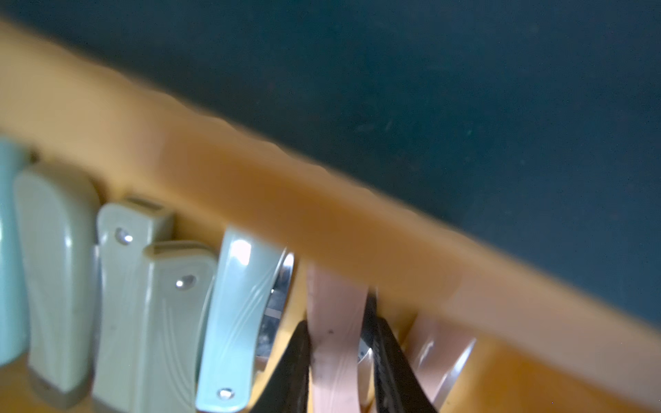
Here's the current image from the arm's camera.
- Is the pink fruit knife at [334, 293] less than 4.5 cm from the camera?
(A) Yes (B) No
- B
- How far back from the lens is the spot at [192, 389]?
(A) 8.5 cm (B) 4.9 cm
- A
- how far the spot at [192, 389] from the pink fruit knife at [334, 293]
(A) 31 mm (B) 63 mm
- B
